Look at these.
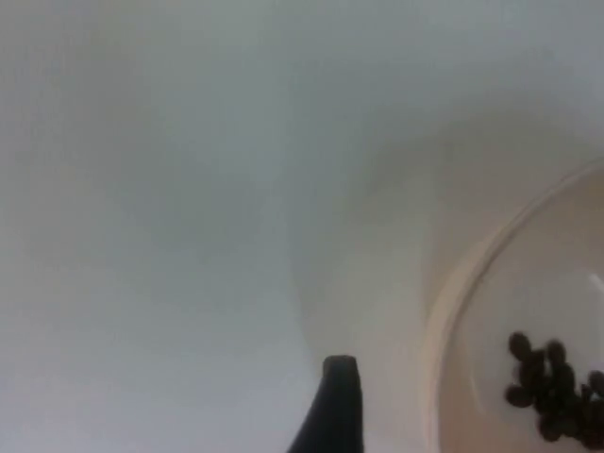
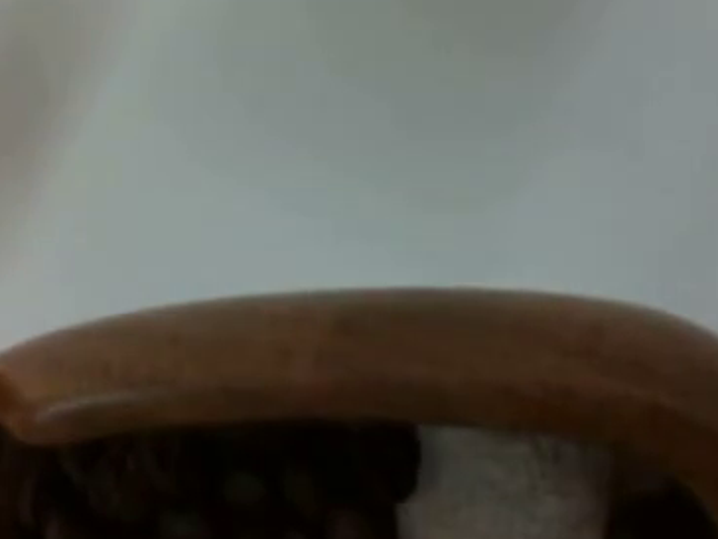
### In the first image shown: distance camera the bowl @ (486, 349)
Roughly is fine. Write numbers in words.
Two hundred thirty-one millimetres

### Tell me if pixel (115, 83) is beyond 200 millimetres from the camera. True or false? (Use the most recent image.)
True

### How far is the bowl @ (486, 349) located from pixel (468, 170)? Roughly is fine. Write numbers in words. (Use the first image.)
Seventy-one millimetres

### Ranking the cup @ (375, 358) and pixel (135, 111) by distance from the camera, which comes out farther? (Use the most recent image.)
Pixel (135, 111)

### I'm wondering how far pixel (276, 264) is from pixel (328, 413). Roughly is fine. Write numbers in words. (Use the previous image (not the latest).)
One hundred one millimetres

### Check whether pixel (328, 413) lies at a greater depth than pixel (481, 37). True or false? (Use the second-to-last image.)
False

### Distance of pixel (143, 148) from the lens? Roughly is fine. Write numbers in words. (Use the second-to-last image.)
Two hundred twelve millimetres

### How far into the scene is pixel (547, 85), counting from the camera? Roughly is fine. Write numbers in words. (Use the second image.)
Three hundred forty-six millimetres

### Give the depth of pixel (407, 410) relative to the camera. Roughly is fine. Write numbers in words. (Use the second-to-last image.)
Two hundred twenty-nine millimetres

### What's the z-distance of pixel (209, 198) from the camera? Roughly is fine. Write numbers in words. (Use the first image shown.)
Two hundred fifteen millimetres

